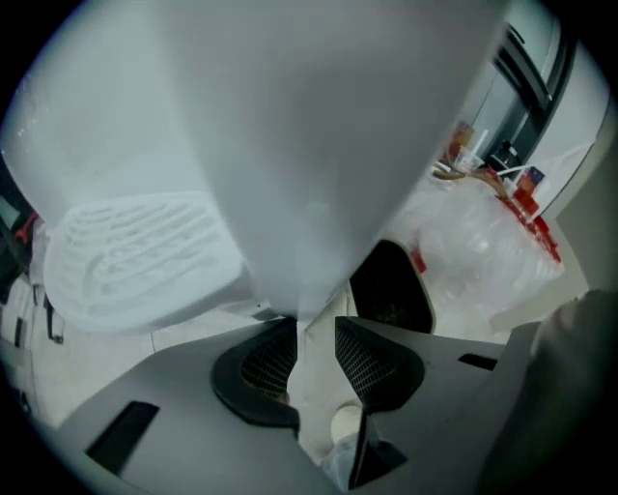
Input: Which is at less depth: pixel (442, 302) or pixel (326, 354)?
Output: Pixel (442, 302)
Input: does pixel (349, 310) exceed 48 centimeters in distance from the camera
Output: No
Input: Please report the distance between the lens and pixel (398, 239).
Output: 38.2 centimeters
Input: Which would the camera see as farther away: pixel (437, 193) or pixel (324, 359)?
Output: Pixel (324, 359)
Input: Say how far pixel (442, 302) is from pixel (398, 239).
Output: 20.4 centimeters
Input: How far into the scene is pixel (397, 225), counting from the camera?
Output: 38.7 centimeters
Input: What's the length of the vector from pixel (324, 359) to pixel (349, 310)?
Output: 21.0 centimeters
